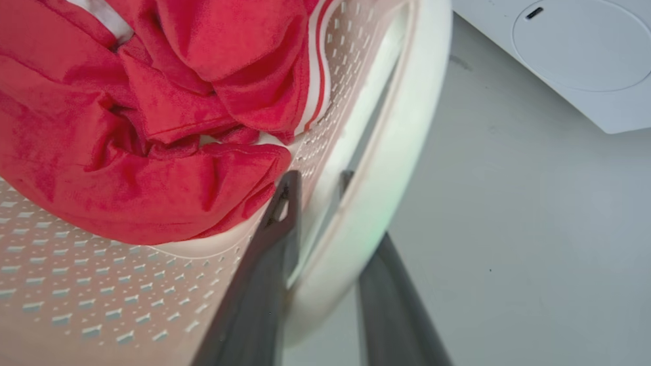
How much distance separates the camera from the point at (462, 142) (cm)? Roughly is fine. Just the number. 27
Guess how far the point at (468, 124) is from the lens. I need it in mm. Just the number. 276
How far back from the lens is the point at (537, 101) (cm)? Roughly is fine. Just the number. 28
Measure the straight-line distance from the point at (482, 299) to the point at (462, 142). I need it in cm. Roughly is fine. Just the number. 13
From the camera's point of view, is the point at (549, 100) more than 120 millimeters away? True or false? true
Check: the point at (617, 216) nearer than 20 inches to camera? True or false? true
